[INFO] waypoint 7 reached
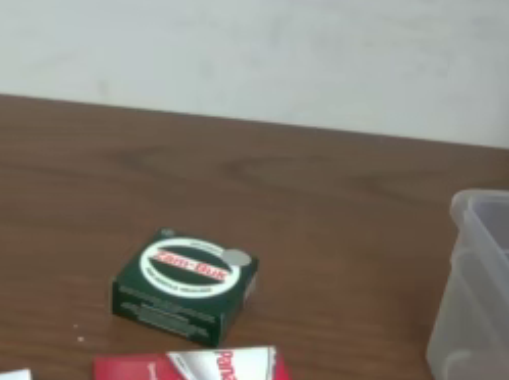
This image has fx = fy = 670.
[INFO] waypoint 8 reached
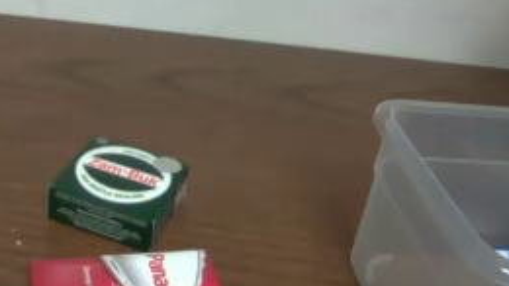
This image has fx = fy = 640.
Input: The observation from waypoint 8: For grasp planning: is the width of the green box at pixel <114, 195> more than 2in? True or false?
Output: True.
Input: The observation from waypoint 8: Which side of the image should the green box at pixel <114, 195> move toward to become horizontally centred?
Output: right
